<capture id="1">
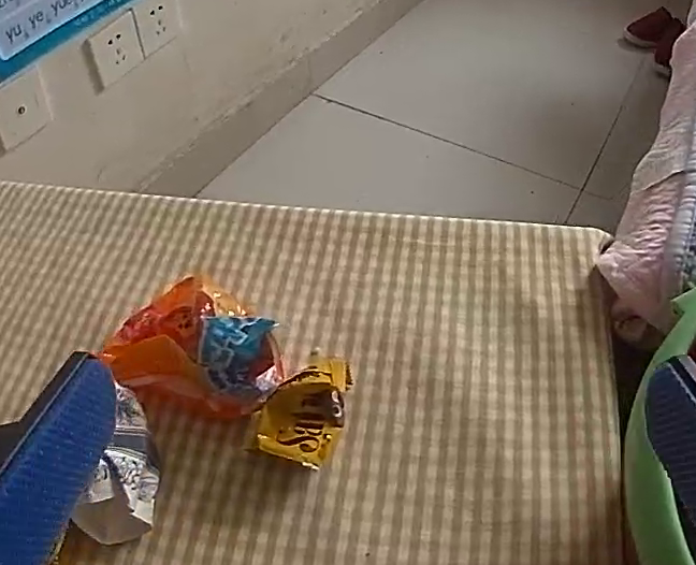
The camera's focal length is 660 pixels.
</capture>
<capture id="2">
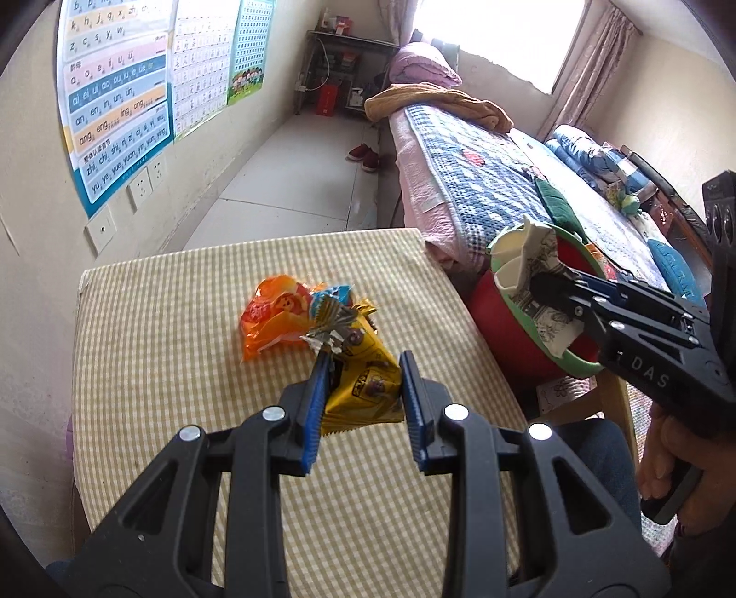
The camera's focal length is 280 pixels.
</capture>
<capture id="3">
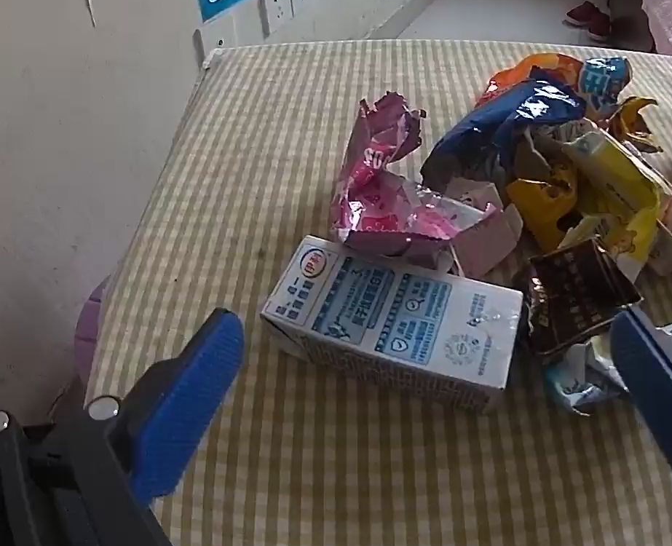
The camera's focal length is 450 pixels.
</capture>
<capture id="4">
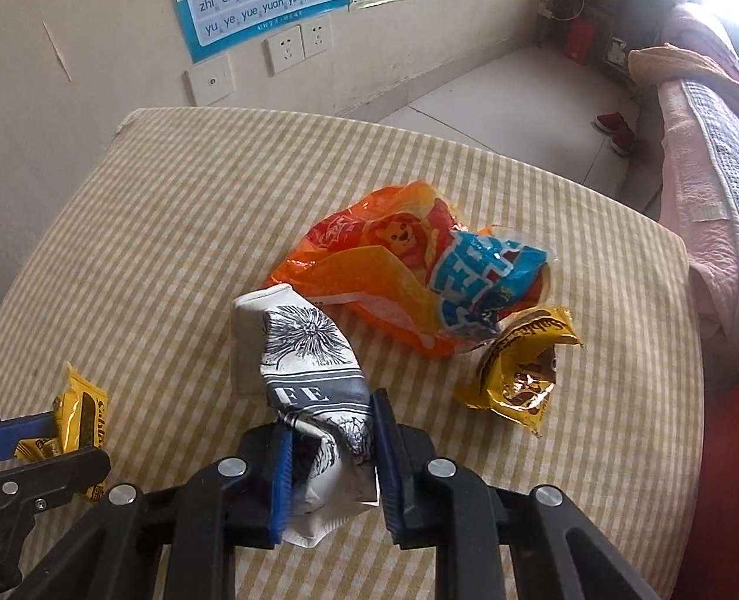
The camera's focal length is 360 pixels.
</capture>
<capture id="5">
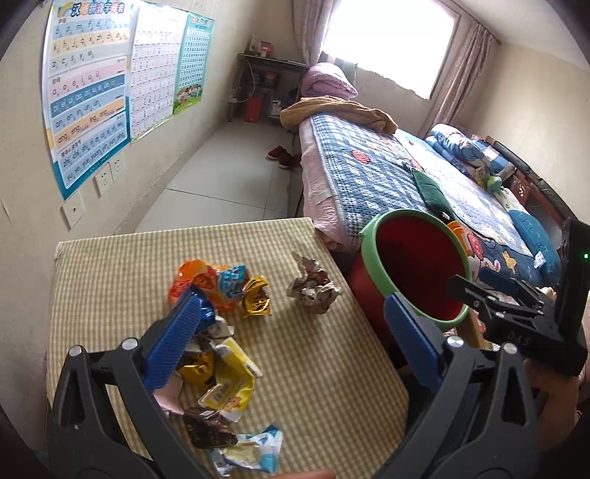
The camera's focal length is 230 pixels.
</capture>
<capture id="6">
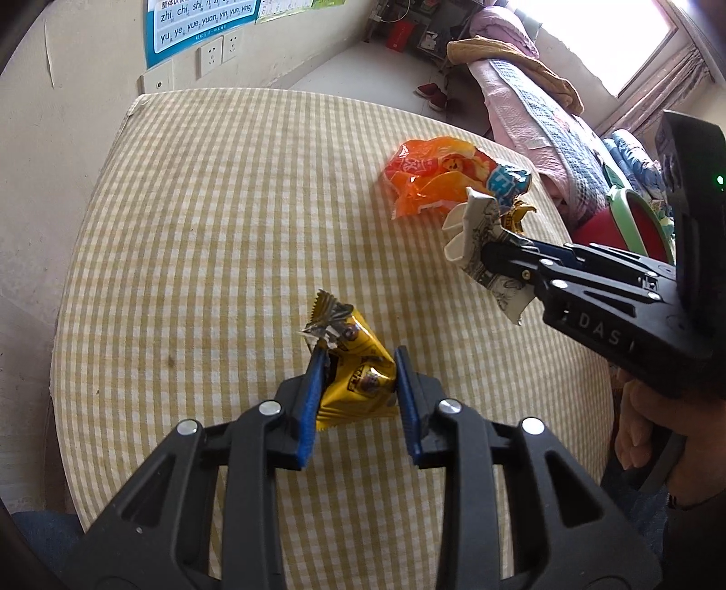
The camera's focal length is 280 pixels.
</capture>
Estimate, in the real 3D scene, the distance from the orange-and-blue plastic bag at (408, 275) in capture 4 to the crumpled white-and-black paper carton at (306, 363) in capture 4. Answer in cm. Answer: About 6.1 cm, straight-line.
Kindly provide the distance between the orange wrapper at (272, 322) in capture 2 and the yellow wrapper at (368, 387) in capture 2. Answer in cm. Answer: Close to 19.7 cm.
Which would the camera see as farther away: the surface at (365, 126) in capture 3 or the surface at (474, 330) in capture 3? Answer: I think the surface at (365, 126) in capture 3.
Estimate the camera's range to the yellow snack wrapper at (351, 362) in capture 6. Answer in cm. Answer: The yellow snack wrapper at (351, 362) in capture 6 sits about 10.6 cm away.
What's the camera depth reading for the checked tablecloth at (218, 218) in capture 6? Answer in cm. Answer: Its depth is about 16.4 cm.
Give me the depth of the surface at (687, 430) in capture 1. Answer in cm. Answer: It's about 9.4 cm away.
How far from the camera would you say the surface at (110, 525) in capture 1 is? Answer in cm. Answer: It's about 31.5 cm away.
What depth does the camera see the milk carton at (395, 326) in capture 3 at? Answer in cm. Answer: Its depth is about 19.3 cm.
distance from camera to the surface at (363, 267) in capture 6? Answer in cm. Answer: Depth: 18.5 cm.
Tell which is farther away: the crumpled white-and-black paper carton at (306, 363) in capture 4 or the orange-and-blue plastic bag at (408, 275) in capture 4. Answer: The orange-and-blue plastic bag, I'd say.
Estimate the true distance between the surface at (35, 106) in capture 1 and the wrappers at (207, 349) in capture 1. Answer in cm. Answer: Just about 62.7 cm.
